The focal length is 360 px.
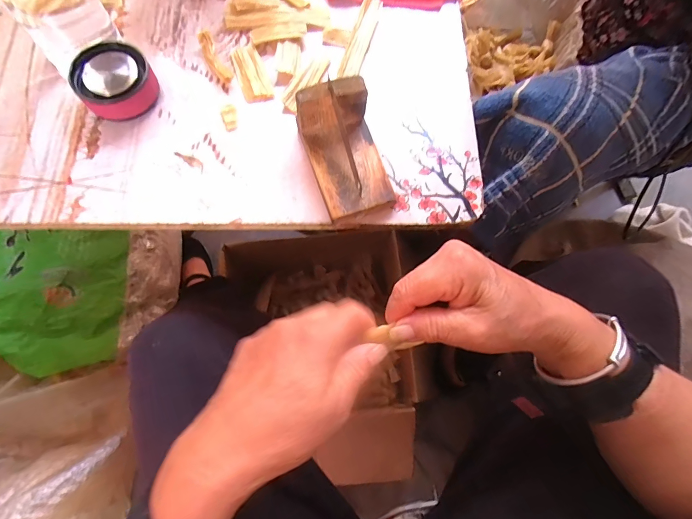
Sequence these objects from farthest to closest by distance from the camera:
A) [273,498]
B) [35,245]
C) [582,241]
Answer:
[582,241] → [35,245] → [273,498]

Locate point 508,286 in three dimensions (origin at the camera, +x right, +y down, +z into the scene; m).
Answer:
(0.102, 0.017, 0.226)

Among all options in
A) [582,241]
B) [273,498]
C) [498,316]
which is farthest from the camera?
[582,241]

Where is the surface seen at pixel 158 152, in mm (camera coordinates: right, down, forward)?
(-176, -101, 340)

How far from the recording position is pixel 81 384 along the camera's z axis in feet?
1.761

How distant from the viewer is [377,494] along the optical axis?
679 millimetres

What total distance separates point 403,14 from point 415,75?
0.272 ft

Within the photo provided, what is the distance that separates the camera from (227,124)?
1.148ft

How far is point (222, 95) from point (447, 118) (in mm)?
229

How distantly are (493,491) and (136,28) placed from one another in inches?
23.58

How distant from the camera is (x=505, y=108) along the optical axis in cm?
40.3

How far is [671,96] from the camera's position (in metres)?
0.417

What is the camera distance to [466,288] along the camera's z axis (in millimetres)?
225

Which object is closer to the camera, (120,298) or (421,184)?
(421,184)

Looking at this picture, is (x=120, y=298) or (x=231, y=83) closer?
(x=231, y=83)

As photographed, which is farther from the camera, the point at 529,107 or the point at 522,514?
the point at 529,107

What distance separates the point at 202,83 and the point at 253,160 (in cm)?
10.3

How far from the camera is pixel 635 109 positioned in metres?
0.396

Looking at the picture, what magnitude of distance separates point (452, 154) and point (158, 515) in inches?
13.87

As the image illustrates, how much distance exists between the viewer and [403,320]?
24.1cm

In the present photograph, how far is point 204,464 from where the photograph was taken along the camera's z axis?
0.181 metres

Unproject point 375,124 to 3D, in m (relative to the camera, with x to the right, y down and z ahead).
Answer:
(0.029, -0.135, 0.360)

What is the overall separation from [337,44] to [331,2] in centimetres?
6.1
